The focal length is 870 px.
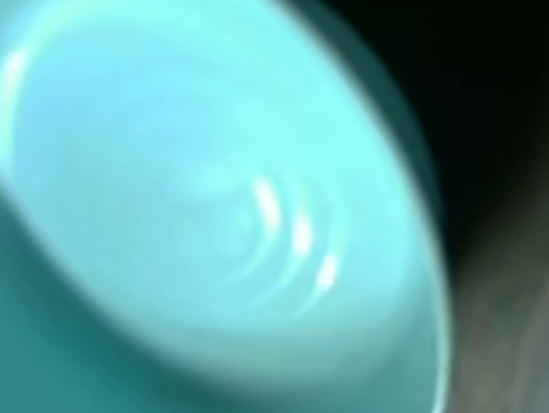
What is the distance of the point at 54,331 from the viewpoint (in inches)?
7.93

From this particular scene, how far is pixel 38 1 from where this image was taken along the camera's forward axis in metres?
0.171

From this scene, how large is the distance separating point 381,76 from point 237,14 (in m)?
0.029

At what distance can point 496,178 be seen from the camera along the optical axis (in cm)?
15.7

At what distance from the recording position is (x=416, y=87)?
0.517 ft

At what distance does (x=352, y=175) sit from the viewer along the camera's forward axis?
0.166 metres

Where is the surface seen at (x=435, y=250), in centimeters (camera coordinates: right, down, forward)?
(2.2, 0.6, 12.0)

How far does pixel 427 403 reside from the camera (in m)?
0.129

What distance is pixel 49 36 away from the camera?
0.587ft

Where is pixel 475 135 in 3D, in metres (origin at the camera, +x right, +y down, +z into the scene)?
(0.036, -0.013, 0.156)

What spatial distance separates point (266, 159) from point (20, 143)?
2.03 inches

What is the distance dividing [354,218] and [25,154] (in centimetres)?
6.8

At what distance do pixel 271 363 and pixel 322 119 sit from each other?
0.182 ft

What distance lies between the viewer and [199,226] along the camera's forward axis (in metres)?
0.185

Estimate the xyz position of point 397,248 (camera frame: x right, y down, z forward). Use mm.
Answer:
(24, 8, 168)

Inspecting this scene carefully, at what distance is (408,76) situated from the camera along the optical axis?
157 mm

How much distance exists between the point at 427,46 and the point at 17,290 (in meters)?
0.103
